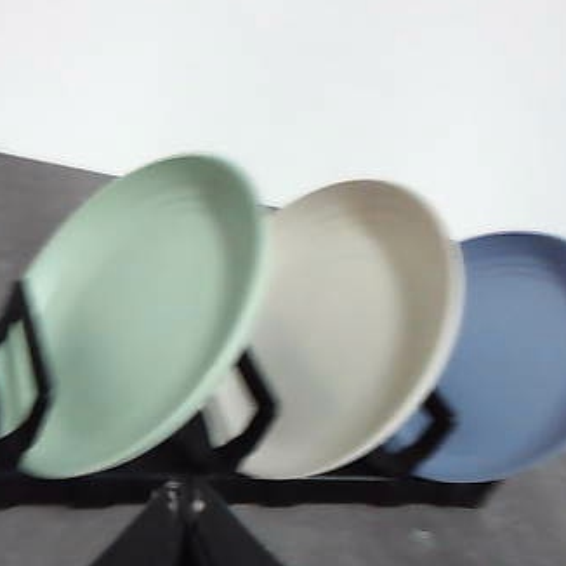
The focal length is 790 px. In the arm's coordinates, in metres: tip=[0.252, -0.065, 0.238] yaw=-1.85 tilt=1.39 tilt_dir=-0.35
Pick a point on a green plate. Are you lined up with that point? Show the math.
Green plate: at (146, 311)
Spot straight below the gripper: below the image
Error right in the image ≈ 0.022 m
Error up in the image ≈ 0.293 m
Image right, in the arm's axes = (cos(yaw), sin(yaw)) = (cos(-1.85), sin(-1.85)) = (-0.276, -0.961)
Image up, in the arm's axes = (-sin(yaw), cos(yaw)) = (0.961, -0.276)
Move = error right · image right + error up · image up = 0.022 · (-0.276, -0.961) + 0.293 · (0.961, -0.276) = (0.276, -0.102) m
Target = tip + move = (0.252, -0.065) + (0.276, -0.102) = (0.528, -0.167) m
Length of the move = √(0.276² + (-0.102)²) = 0.294 m
Lined up (within 0.02 m)? 0.294 ≥ 0.02, so no
